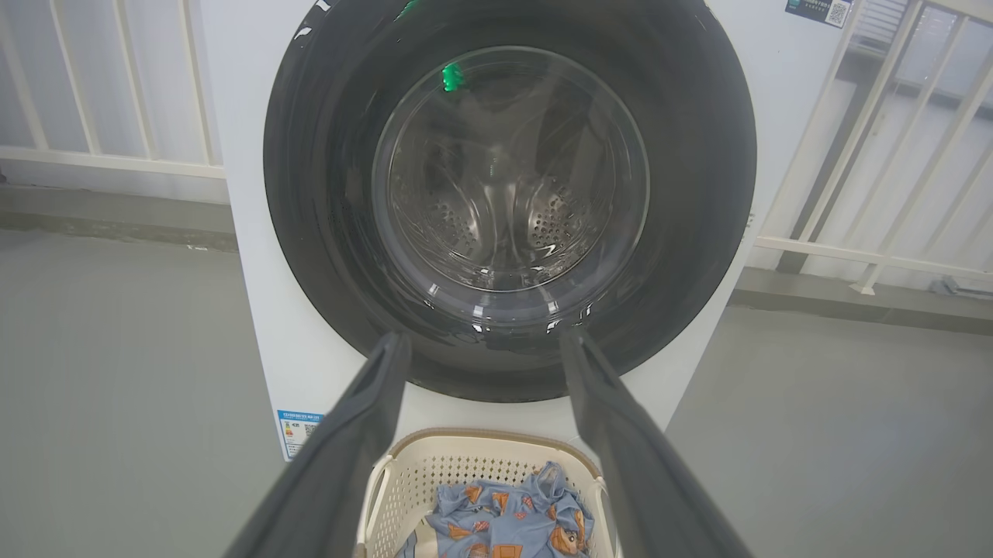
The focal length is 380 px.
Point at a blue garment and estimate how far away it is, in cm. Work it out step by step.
Location: (491, 518)
Edges: (435, 509), (586, 509)
Size in pixels = 586 - 435 = 151 px
True size ≈ 20.1 cm
Depth = focal length × true size / size in pixels = 380 × 20.1 / 151 = 50.6 cm
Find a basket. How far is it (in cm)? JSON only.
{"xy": [446, 456], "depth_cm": 54.1}
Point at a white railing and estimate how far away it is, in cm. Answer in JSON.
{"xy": [70, 156], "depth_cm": 103.6}
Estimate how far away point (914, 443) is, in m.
0.785
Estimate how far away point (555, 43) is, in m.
0.329
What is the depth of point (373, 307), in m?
0.437
